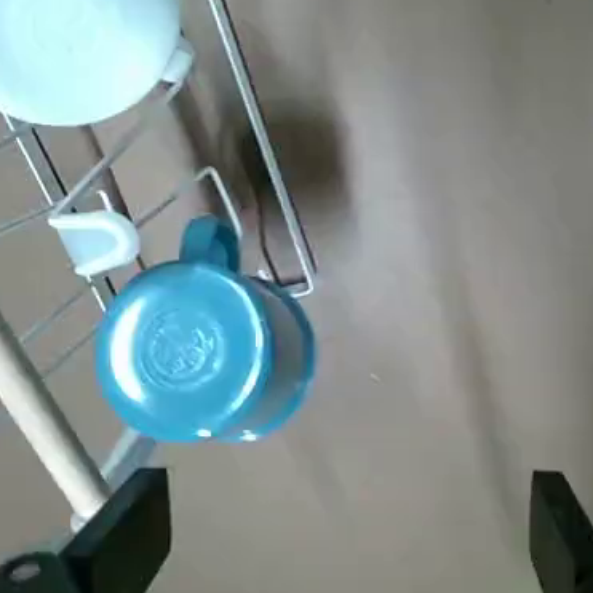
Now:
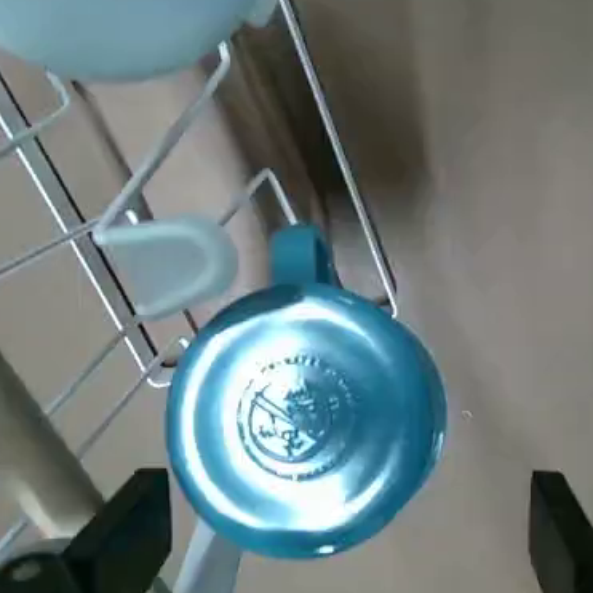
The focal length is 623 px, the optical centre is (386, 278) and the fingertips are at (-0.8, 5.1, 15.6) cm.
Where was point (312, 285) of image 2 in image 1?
[202, 263]
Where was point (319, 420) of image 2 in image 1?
[200, 352]
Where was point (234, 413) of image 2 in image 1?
[138, 344]
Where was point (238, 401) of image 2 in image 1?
[142, 336]
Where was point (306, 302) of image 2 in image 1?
[195, 275]
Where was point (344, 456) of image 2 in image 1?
[216, 376]
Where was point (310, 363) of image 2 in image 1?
[196, 315]
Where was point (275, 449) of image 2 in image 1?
[165, 373]
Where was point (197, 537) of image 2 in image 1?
[126, 436]
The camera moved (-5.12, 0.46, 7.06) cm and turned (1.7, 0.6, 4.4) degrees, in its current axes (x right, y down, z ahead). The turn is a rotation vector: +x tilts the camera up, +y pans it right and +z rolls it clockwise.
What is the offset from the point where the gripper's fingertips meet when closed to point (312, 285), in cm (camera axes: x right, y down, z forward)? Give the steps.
In image 1: (202, 263)
Lens distortion: small
Corrected for the turn = (202, 263) rotated by (-1.7, -0.6, -4.4) degrees = (195, 296)
Shift in x = 195 - 312 = -117 px
Pixels from centre = 195 - 386 = -191 px
Depth = (focal length * move right - pixels from centre * move ahead) / shift = (623 * (-5.12) - (-191) * 7.06) / (-117) = (-3189.76 - (-1348.46)) / (-117) = -1841.3 / (-117) = 15.7 cm
Right of the camera = (x - centre x) * depth / focal length = (312 - 386) * 15.7 / 623 = -1.9 cm
Down from the camera = (y - centre y) * depth / focal length = (285 - 278) * 15.7 / 623 = 0.2 cm
Offset = (right, down, depth) - fingertips = (-1.9, 0.2, 15.7) - (-0.8, 5.1, 15.6) = (-1.1, -4.9, 0.1) cm
Between the fingers? no
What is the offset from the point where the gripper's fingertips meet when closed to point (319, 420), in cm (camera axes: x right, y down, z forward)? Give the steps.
In image 1: (200, 352)
Lens distortion: small
Corrected for the turn = (200, 352) rotated by (-1.7, -0.6, -4.4) degrees = (199, 386)
Shift in x = 199 - 319 = -120 px
Pixels from centre = 199 - 386 = -187 px
Depth = (focal length * move right - pixels from centre * move ahead) / shift = (623 * (-5.12) - (-187) * 7.06) / (-120) = (-3189.76 - (-1320.22)) / (-120) = -1869.54 / (-120) = 15.6 cm
Right of the camera = (x - centre x) * depth / focal length = (319 - 386) * 15.6 / 623 = -1.7 cm
Down from the camera = (y - centre y) * depth / focal length = (420 - 278) * 15.6 / 623 = 3.6 cm
Offset = (right, down, depth) - fingertips = (-1.7, 3.6, 15.6) - (-0.8, 5.1, 15.6) = (-0.9, -1.5, 0.0) cm
Between the fingers? maybe
